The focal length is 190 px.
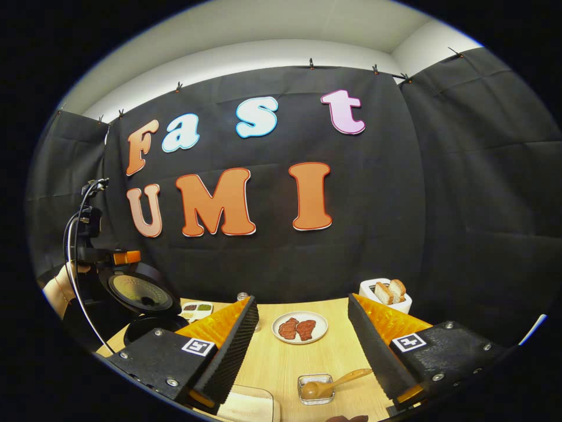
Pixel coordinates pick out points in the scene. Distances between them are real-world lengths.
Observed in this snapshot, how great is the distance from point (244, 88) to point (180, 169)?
20.65 inches

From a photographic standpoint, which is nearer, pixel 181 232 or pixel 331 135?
pixel 331 135

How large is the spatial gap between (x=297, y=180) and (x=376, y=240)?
0.446m

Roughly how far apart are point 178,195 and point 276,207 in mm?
456

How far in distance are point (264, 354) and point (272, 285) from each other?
39.1cm

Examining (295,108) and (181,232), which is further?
(181,232)

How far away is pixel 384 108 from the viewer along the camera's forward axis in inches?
26.64

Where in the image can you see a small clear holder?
(315, 379)

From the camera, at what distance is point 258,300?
802 millimetres

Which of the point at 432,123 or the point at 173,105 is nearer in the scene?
the point at 432,123

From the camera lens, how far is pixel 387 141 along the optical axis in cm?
69.4

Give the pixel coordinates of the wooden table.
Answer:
(279,363)

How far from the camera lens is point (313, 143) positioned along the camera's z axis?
0.719m

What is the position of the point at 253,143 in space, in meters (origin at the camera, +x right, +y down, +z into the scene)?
(-0.119, -0.313, 0.733)

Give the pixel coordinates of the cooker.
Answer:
(142, 296)

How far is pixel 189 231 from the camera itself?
2.560 ft

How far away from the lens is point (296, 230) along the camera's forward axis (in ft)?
2.489

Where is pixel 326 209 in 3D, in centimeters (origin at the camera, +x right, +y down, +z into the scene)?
(18.1, -0.7, 74.2)

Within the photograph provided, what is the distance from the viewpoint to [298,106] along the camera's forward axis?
705 millimetres

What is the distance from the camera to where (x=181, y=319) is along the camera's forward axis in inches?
16.69

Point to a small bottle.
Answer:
(242, 296)
